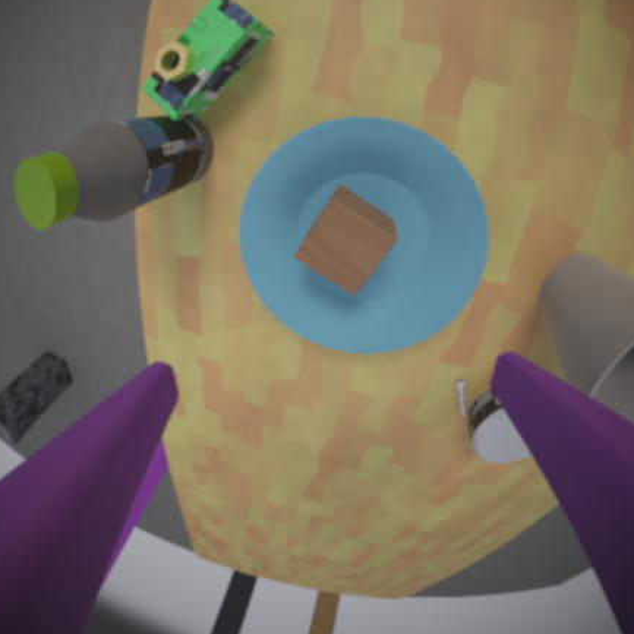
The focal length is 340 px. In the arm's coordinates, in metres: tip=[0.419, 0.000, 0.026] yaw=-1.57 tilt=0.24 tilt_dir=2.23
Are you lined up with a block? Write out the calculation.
Block: at (347, 240)
Going straight down, the gripper lands at: (357, 266)
Offset right in the picture ≈ -0.005 m
Offset up in the picture ≈ 0.014 m
Picture right, in the arm's axes = (cos(yaw), sin(yaw)) = (cos(-1.57), sin(-1.57)) = (0.001, -1.000)
Picture up, in the arm's axes = (-sin(yaw), cos(yaw)) = (1.000, 0.001)
Move = offset right × picture right + offset up × picture up = -0.005 × (0.001, -1.000) + 0.014 × (1.000, 0.001) = (0.014, 0.005) m
Target = tip + move = (0.419, 0.000) + (0.014, 0.005) = (0.433, 0.005) m
Length of the move = √(0.014² + 0.005²) = 0.015 m
Lined up (within 0.02 m)? 0.015 < 0.02, so yes
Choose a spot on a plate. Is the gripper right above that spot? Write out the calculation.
Plate: at (401, 192)
Going straight down, the gripper lands at: (357, 266)
Offset right in the picture ≈ 0.024 m
Offset up in the picture ≈ 0.033 m
Picture right, in the arm's axes = (cos(yaw), sin(yaw)) = (cos(-1.57), sin(-1.57)) = (0.001, -1.000)
Picture up, in the arm's axes = (-sin(yaw), cos(yaw)) = (1.000, 0.001)
Move = offset right × picture right + offset up × picture up = 0.024 × (0.001, -1.000) + 0.033 × (1.000, 0.001) = (0.033, -0.024) m
Target = tip + move = (0.419, 0.000) + (0.033, -0.024) = (0.452, -0.024) m
Length of the move = √(0.033² + (-0.024)²) = 0.041 m
Lined up (within 0.02 m)? 0.041 ≥ 0.02, so no
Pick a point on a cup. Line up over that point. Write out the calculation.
Cup: at (608, 325)
Going straight down, the gripper lands at: (357, 266)
Offset right in the picture ≈ 0.132 m
Offset up in the picture ≈ -0.002 m
Picture right, in the arm's axes = (cos(yaw), sin(yaw)) = (cos(-1.57), sin(-1.57)) = (0.001, -1.000)
Picture up, in the arm's axes = (-sin(yaw), cos(yaw)) = (1.000, 0.001)
Move = offset right × picture right + offset up × picture up = 0.132 × (0.001, -1.000) + (-0.002) × (1.000, 0.001) = (-0.002, -0.132) m
Target = tip + move = (0.419, 0.000) + (-0.002, -0.132) = (0.417, -0.132) m
Length of the move = √((-0.002)² + (-0.132)²) = 0.132 m
Lined up before the move (within 0.02 m)? 0.132 ≥ 0.02, so no
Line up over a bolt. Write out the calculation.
Bolt: at (461, 394)
Going straight down, the gripper lands at: (357, 266)
Offset right in the picture ≈ 0.094 m
Offset up in the picture ≈ -0.123 m
Picture right, in the arm's axes = (cos(yaw), sin(yaw)) = (cos(-1.57), sin(-1.57)) = (0.001, -1.000)
Picture up, in the arm's axes = (-sin(yaw), cos(yaw)) = (1.000, 0.001)
Move = offset right × picture right + offset up × picture up = 0.094 × (0.001, -1.000) + (-0.123) × (1.000, 0.001) = (-0.123, -0.094) m
Target = tip + move = (0.419, 0.000) + (-0.123, -0.094) = (0.296, -0.094) m
Length of the move = √((-0.123)² + (-0.094)²) = 0.155 m
Lined up before the move (within 0.02 m)? 0.155 ≥ 0.02, so no
